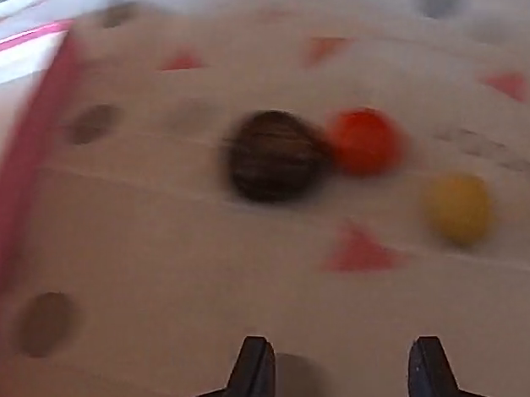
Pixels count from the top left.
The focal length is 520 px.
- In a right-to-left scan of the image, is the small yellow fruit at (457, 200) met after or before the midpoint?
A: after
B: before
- B
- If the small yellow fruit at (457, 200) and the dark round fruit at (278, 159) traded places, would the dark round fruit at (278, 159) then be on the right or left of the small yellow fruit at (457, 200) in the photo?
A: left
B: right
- B
